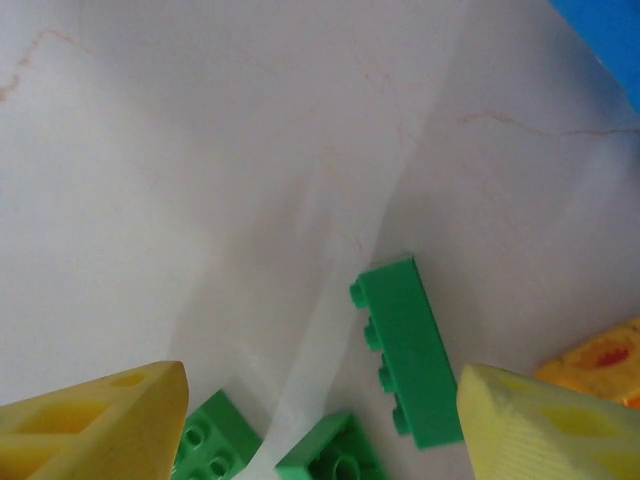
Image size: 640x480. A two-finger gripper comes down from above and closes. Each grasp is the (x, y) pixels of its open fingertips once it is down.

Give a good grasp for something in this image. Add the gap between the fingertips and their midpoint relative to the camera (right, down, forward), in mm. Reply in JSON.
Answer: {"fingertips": [[350, 353], [469, 321]], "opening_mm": 48, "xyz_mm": [35, 39, 155]}

